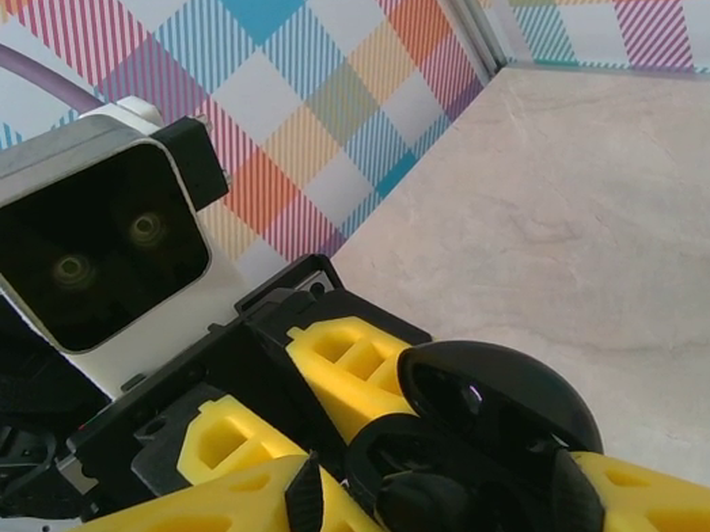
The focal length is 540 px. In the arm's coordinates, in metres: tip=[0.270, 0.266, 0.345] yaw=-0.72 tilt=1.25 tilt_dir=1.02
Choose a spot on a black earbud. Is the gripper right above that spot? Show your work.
Black earbud: pixel (439, 528)
Going straight down, the gripper lands at: (486, 518)
Gap right in the image: about -0.007 m
Gap up in the image: about -0.003 m
Image right, in the arm's axes = (cos(yaw), sin(yaw)) = (cos(-0.72), sin(-0.72)) = (0.752, -0.659)
Image up, in the arm's axes = (-sin(yaw), cos(yaw)) = (0.659, 0.752)
Move = gap right * image right + gap up * image up = -0.007 * (0.752, -0.659) + (-0.003) * (0.659, 0.752) = (-0.007, 0.002) m
New position = tip + move = (0.270, 0.266) + (-0.007, 0.002) = (0.263, 0.268) m
Length of the move = sqrt((-0.007)^2 + 0.002^2) = 0.007 m
Lined up (within 0.02 m)? 0.007 < 0.02, so yes
